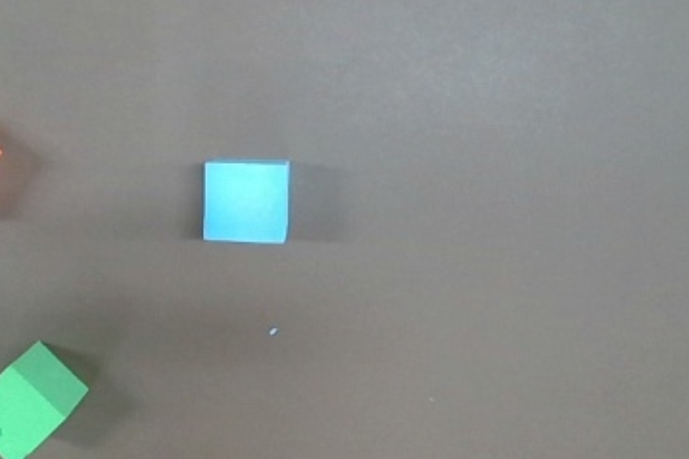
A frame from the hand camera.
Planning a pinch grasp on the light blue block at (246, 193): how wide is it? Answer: 61 mm
